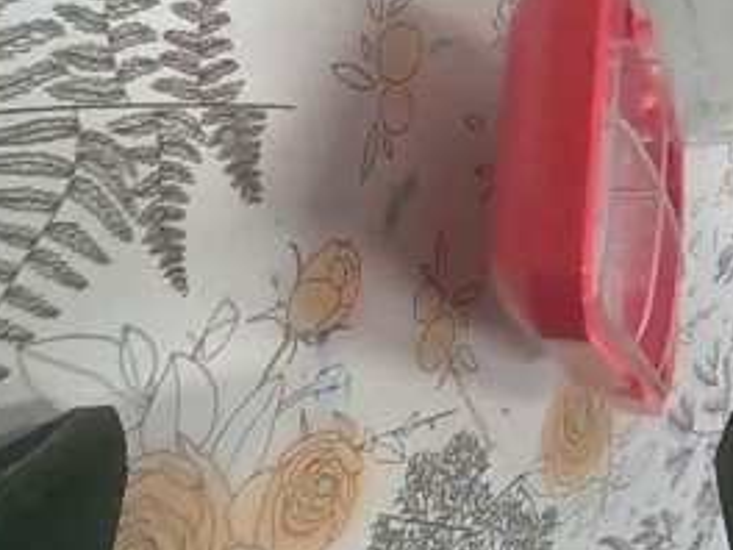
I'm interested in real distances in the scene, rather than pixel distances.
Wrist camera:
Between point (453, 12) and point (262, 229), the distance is 6.0 cm.
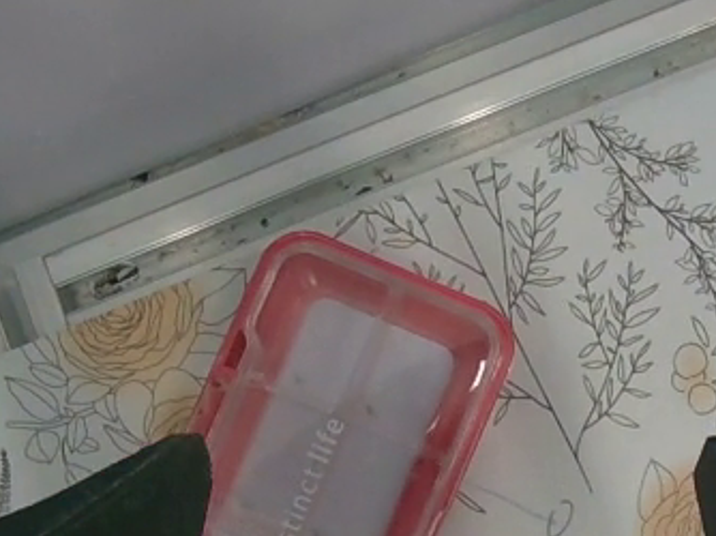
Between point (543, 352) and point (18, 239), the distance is 17.8 cm.
